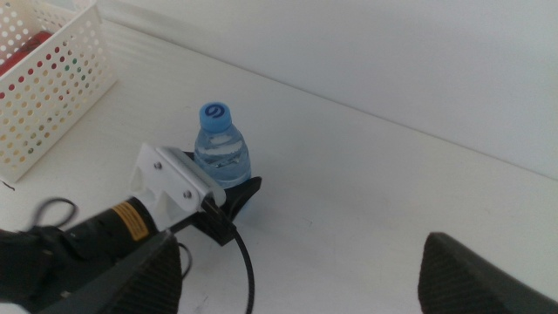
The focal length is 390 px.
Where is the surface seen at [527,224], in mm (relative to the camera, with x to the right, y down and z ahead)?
(318, 88, 508)

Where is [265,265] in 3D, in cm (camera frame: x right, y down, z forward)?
(-1.6, 13.2, 47.7)

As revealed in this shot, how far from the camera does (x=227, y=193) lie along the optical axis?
1.466ft

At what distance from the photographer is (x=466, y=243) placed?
498 millimetres

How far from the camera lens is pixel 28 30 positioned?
0.66 m

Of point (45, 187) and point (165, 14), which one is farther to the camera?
point (165, 14)

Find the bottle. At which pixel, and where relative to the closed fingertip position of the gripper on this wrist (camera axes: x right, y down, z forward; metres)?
[221, 153], offset (-0.067, -0.035, 0.302)

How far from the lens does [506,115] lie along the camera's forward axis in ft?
1.70

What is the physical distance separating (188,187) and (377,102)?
36.1cm

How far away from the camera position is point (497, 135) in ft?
1.80

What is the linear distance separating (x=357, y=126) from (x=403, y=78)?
3.83 inches

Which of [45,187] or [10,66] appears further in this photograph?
[10,66]

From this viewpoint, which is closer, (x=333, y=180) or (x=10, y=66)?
(x=333, y=180)

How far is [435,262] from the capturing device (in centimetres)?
10.8

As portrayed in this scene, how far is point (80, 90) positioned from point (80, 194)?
0.17m

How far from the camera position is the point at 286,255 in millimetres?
485

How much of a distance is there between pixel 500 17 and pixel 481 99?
121 millimetres

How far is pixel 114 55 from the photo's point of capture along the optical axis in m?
0.70
